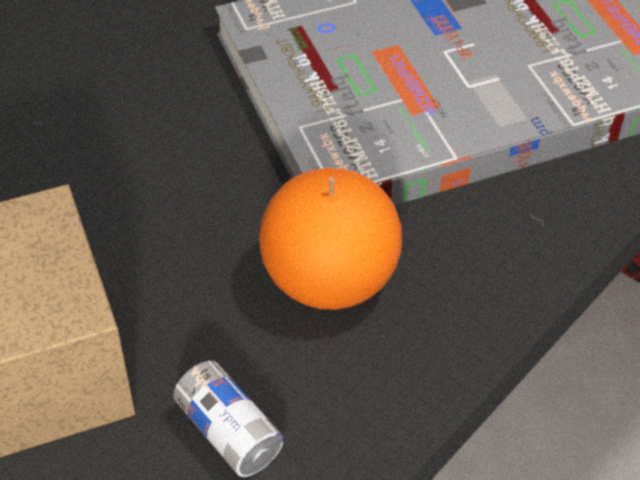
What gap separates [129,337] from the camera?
596mm

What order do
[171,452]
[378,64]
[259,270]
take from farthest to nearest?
[378,64] → [259,270] → [171,452]

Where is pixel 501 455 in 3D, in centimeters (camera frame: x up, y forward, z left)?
(-22.7, 127.5, -19.1)

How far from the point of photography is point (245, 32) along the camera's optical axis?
714 millimetres

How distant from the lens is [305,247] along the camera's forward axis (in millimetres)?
563

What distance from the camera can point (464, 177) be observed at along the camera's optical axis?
65.9 cm

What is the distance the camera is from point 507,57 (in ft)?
2.299

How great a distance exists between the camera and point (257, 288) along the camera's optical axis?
616 millimetres

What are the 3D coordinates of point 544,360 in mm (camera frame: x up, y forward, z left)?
(-135, 1354, -252)

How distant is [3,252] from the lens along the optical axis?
0.540m

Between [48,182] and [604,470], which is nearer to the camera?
[48,182]

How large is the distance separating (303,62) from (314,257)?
0.570ft

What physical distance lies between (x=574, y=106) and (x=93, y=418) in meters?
0.315

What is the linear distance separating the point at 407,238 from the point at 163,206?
13.3 centimetres

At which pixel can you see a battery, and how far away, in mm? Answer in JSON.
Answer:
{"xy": [228, 418], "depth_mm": 536}

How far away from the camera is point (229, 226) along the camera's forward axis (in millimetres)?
643

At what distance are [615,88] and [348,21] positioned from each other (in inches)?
6.34
